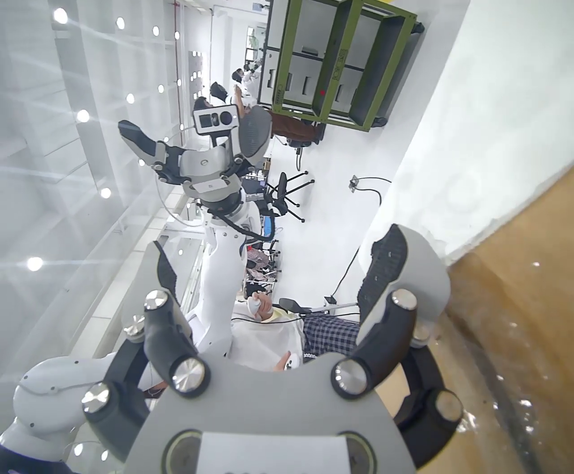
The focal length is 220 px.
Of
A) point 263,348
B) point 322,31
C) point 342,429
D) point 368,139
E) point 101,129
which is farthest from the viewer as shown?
point 101,129

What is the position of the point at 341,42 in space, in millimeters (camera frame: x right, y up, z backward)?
(337, 1017, -1089)

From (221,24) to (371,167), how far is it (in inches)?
211.52

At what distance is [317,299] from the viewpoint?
2260 mm

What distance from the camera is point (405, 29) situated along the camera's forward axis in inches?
41.66

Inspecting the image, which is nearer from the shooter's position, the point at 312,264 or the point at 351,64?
the point at 351,64

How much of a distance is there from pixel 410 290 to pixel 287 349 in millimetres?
852

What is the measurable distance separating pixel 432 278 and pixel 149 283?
0.112m

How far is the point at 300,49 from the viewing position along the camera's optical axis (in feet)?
4.223

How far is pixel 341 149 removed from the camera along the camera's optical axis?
7.187ft

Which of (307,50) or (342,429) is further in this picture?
(307,50)

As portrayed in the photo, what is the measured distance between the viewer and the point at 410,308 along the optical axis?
0.224 ft

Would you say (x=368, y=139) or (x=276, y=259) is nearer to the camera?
(x=368, y=139)

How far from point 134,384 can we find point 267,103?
5.925 feet

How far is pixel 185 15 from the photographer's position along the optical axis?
177.41 inches

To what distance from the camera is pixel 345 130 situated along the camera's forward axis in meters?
2.121

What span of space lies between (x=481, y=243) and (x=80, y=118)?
5.180 m

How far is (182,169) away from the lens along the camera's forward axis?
0.242 metres

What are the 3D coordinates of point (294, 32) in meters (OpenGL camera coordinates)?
(0.082, 1.034, -1.052)

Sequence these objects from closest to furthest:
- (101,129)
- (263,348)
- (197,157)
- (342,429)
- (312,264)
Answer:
(342,429)
(197,157)
(263,348)
(312,264)
(101,129)

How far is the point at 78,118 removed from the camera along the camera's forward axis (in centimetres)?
340.2

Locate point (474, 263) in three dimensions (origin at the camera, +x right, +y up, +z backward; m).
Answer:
(0.097, -0.016, -0.100)

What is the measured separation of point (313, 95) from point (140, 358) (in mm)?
1768
